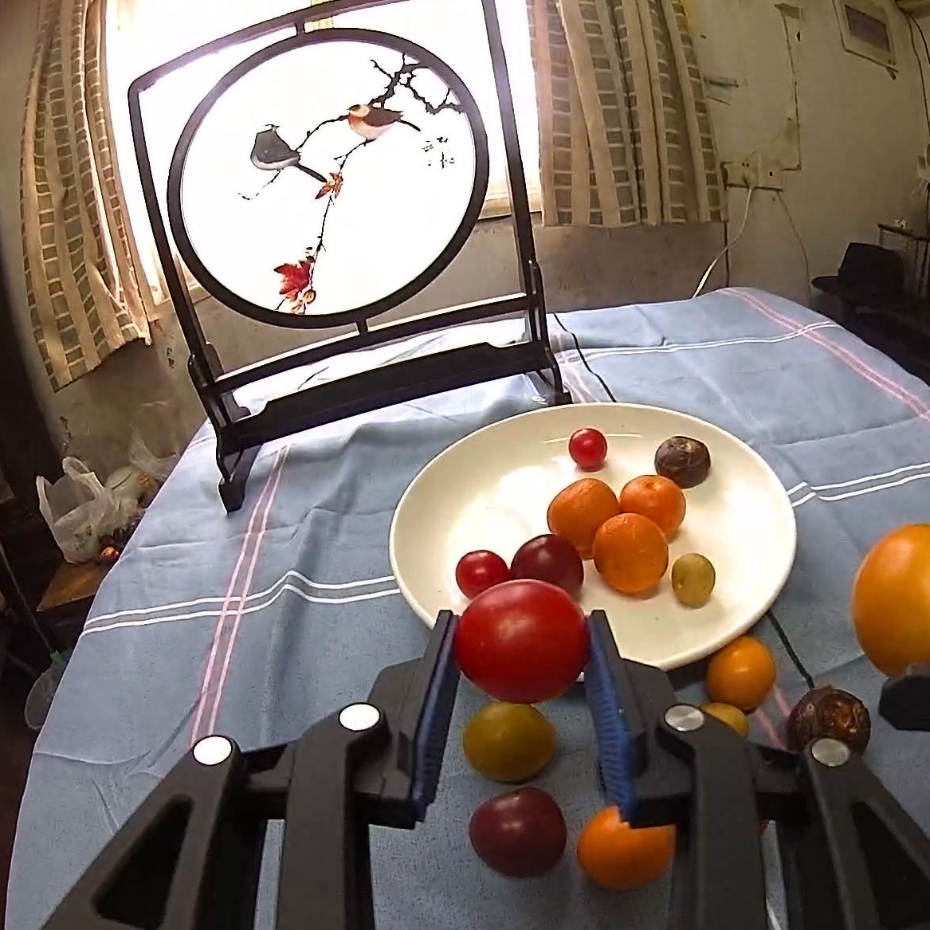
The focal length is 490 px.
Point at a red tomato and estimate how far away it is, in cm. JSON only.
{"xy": [519, 637], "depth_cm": 10.3}
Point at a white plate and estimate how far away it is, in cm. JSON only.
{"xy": [484, 493], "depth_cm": 36.3}
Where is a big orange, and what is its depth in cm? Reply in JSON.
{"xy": [918, 601], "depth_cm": 7.6}
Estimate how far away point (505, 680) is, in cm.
10.3
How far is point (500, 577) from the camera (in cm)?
27.0
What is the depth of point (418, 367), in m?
0.470
